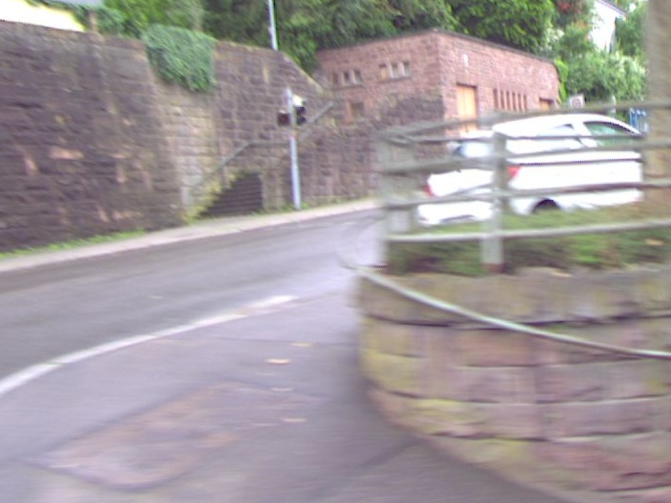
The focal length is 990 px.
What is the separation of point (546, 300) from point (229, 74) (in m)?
26.3

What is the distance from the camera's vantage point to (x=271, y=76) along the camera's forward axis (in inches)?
1284

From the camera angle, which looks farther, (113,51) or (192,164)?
(192,164)

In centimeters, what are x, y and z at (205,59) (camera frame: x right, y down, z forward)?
(-368, -536, 2948)

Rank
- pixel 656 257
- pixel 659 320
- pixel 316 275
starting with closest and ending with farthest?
pixel 659 320
pixel 656 257
pixel 316 275

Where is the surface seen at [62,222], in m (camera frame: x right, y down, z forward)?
(-5.86, -0.59, 22.39)

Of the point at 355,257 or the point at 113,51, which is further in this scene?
the point at 113,51

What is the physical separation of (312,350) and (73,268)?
10.1 meters

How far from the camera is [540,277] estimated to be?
5.49 meters

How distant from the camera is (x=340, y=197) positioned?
1177 inches

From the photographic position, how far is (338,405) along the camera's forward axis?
636 cm

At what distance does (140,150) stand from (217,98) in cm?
575

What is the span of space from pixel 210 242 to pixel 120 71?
7942mm

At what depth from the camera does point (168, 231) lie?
22977 millimetres

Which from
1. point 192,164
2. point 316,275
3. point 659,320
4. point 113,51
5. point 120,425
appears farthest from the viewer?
point 192,164

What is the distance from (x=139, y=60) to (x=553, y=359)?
2178 centimetres

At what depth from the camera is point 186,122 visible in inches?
1140

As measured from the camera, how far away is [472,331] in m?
5.77

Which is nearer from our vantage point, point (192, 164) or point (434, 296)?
point (434, 296)

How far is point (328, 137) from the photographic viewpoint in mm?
29578

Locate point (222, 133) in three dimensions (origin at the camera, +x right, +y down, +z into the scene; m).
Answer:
(-3.30, -3.39, 30.35)

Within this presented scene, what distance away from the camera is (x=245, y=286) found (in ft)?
37.5

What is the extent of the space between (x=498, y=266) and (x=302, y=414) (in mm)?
1515
